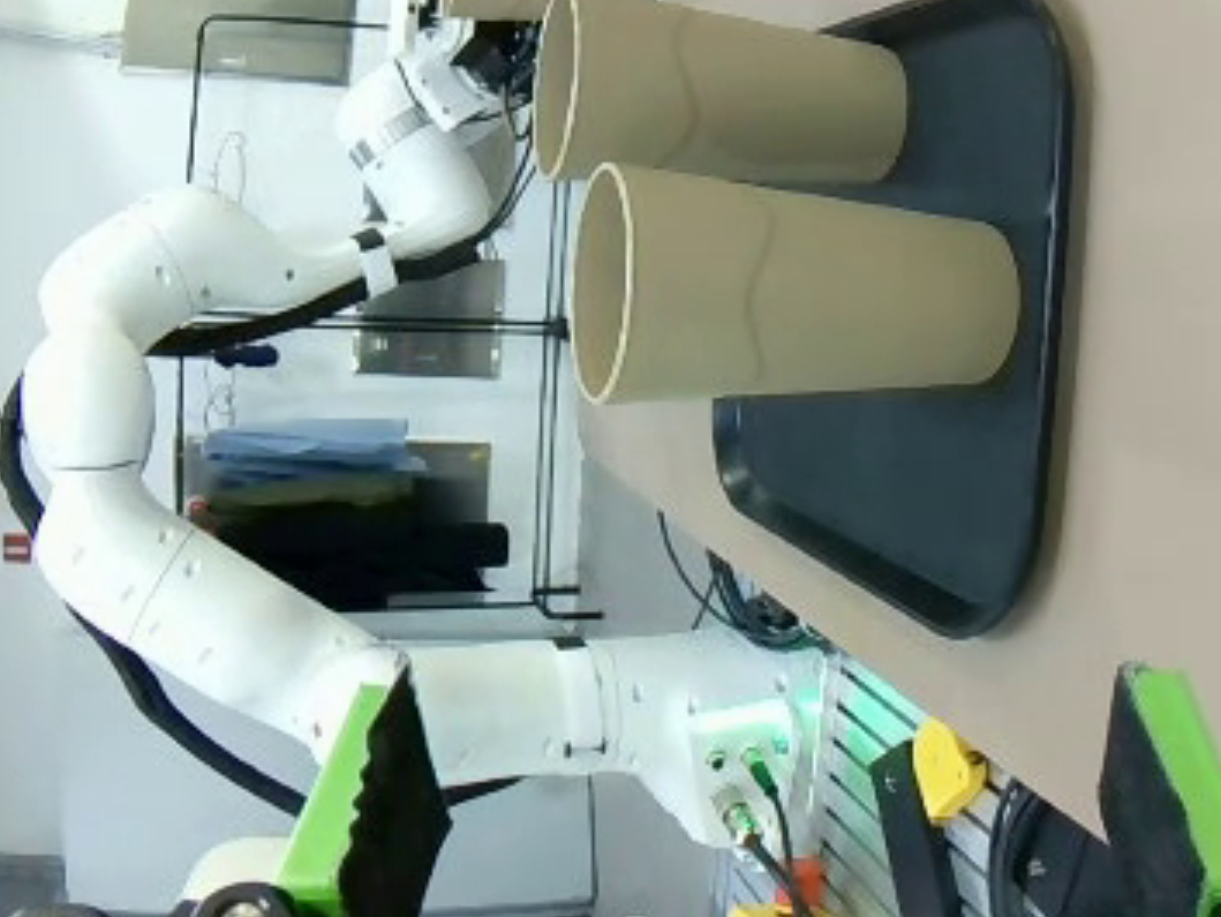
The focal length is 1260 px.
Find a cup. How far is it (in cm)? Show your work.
Position in the image: (717, 288)
Endpoints: (795, 195), (795, 392)
Size in pixels = 392 - 195 = 197 px
True size ≈ 7.1 cm
Distance = focal length * true size / size in pixels = 1260 * 7.1 / 197 = 45.4 cm
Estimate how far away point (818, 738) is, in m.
0.94
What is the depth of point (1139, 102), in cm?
41.0
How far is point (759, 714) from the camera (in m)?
0.96
